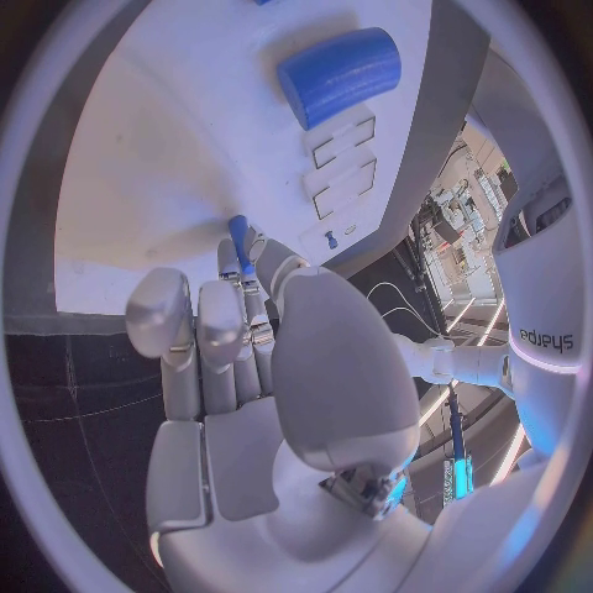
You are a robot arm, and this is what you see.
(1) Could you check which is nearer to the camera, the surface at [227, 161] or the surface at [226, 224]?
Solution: surface at [227, 161]
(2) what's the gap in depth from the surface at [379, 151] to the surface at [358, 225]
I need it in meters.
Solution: 0.138
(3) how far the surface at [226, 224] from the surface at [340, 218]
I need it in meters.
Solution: 0.154
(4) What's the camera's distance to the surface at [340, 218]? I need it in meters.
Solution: 0.218
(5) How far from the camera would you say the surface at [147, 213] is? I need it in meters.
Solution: 0.088
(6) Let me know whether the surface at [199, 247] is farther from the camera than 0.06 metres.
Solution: Yes.
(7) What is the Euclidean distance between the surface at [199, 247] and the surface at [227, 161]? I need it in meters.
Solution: 0.081
